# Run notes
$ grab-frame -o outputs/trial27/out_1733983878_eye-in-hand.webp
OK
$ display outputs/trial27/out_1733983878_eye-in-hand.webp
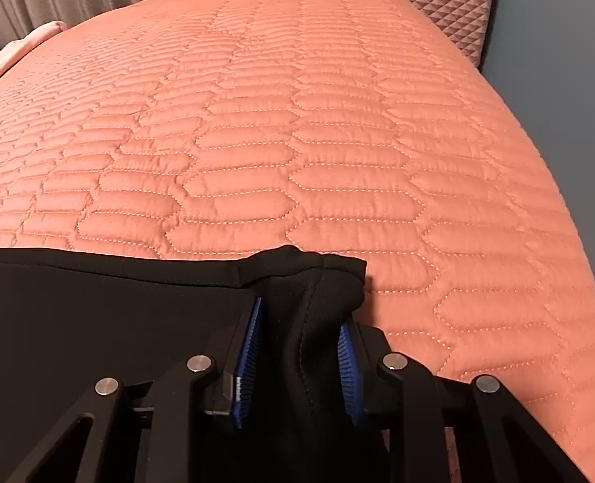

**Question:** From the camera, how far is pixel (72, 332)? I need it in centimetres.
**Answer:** 12.0 cm

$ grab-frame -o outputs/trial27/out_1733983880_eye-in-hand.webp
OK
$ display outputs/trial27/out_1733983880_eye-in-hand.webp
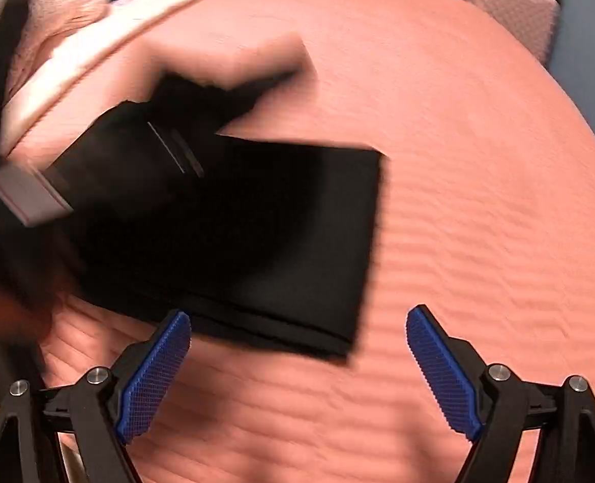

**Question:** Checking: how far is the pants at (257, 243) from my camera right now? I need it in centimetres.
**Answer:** 25.7 cm

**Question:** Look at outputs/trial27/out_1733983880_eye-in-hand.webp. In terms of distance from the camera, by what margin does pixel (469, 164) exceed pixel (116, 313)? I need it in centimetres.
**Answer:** 7.5 cm

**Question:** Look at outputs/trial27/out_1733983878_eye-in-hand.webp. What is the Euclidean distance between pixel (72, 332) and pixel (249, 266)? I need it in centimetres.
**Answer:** 9.7 cm

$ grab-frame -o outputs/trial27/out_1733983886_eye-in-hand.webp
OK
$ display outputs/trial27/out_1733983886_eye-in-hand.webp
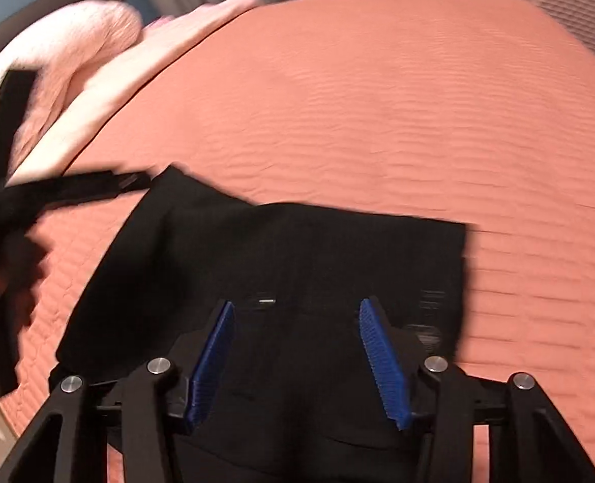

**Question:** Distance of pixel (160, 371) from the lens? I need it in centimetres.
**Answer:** 7.1 cm

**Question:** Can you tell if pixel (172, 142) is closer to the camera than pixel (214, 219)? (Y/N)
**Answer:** N

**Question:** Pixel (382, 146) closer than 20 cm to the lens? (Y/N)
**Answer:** N

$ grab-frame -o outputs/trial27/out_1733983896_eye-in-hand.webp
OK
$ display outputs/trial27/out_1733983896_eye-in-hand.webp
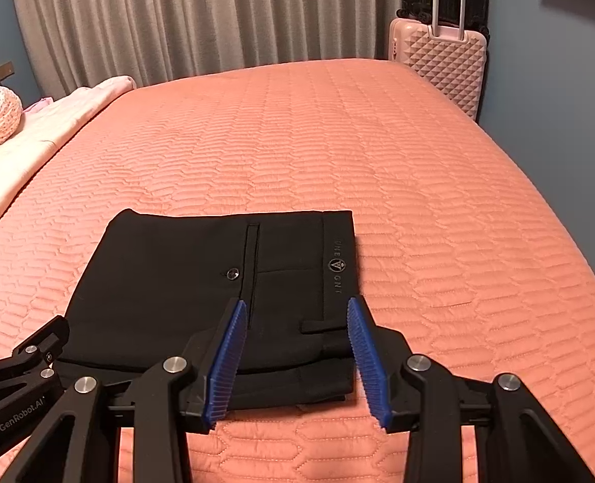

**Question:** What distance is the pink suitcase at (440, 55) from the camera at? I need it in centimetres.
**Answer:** 108.5 cm

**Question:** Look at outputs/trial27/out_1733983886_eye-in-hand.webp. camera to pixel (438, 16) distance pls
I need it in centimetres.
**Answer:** 53.4 cm

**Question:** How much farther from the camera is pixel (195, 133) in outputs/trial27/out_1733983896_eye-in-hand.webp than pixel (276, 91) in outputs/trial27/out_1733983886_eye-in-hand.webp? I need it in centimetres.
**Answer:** 20.4 cm

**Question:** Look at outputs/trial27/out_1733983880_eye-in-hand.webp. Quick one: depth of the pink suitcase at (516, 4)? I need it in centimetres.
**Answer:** 81.3 cm

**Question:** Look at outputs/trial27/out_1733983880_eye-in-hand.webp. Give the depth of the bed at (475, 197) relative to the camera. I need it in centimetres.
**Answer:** 28.5 cm

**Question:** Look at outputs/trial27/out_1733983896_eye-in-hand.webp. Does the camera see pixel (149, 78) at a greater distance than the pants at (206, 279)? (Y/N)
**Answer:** Y

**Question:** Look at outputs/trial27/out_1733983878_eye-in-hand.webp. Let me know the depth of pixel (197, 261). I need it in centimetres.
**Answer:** 12.6 cm

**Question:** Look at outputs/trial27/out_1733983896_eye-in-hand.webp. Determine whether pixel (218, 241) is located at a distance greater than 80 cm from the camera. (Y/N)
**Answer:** N

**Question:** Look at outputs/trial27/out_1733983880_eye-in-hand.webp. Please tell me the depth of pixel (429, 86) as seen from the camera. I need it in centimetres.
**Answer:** 40.6 cm

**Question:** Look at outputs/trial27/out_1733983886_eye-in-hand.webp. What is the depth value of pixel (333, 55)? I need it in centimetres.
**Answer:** 48.3 cm

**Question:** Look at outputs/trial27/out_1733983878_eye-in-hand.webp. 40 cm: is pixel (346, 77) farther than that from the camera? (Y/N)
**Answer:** N

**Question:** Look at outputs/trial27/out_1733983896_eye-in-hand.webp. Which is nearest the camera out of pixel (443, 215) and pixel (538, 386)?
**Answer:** pixel (538, 386)

